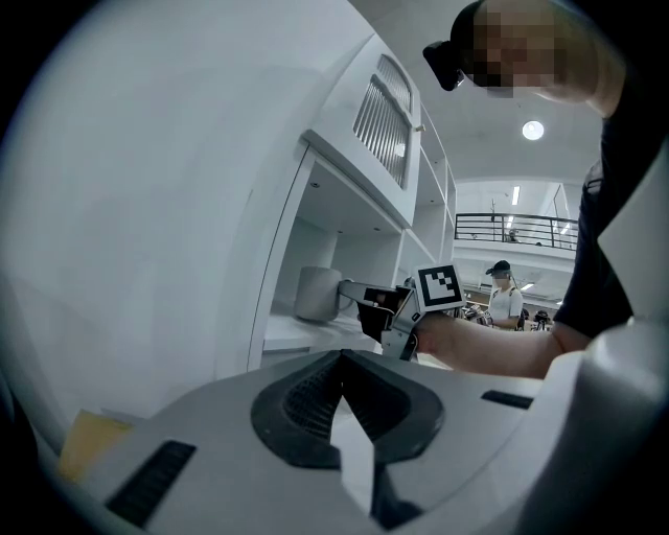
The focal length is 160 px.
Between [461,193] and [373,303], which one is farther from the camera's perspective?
[461,193]

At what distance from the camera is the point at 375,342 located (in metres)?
0.33

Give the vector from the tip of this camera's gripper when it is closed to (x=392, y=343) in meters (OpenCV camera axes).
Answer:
(0.074, 0.055, 0.099)

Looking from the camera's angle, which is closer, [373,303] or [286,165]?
[286,165]

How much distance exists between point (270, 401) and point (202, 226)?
0.14m

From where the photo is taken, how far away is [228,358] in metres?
0.14

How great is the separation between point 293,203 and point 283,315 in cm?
20.6

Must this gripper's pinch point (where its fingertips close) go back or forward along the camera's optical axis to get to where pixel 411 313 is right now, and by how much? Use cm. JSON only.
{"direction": "forward", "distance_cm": 7.7}

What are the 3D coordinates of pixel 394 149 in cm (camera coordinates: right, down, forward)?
(12.6, -25.5, 28.0)

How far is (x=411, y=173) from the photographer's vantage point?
1.070ft

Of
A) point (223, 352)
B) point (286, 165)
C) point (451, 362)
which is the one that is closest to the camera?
point (223, 352)

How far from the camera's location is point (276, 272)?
16.6 cm

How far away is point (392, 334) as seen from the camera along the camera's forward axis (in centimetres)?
21.0

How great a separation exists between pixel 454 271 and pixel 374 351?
0.25 meters

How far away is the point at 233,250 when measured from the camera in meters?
0.13

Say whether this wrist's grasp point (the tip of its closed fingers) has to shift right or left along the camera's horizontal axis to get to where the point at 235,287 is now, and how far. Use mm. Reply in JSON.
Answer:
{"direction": "left", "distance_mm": 106}

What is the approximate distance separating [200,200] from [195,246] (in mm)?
41

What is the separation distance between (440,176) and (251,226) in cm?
93.7

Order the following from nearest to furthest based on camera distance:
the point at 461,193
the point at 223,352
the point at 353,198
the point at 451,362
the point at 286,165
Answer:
the point at 223,352 < the point at 286,165 < the point at 451,362 < the point at 353,198 < the point at 461,193

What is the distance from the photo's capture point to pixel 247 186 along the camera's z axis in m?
0.13

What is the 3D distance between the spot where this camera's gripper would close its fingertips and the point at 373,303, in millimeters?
130

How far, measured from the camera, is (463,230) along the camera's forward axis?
4196mm

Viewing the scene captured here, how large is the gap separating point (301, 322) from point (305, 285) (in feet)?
0.21

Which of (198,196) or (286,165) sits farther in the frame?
(286,165)

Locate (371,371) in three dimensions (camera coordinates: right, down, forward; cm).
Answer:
(1.9, 5.6, 7.6)

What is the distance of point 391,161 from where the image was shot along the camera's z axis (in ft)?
0.90

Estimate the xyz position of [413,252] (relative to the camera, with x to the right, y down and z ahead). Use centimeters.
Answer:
(27.0, -5.7, 51.6)
